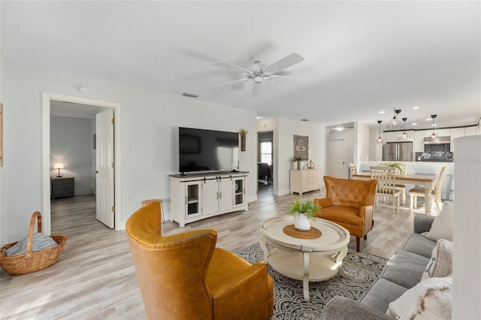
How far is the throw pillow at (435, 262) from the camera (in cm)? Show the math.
Edge pixels: (441, 239), (423, 280)
Physical span ≈ 24.7 cm
Span in pixels = √((441 − 423)² + (280 − 239)²) = 45 px
Focal length ≈ 210 px
Distance from the camera = focal length × physical span ÷ span in pixels = 210 × 24.7 ÷ 45 = 115.3 cm
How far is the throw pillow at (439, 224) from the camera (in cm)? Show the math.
Edge pixels: (448, 201), (447, 240)
Physical span ≈ 36.8 cm
Span in pixels = √((448 − 447)² + (240 − 201)²) = 39 px
Distance from the camera = focal length × physical span ÷ span in pixels = 210 × 36.8 ÷ 39 = 198.2 cm
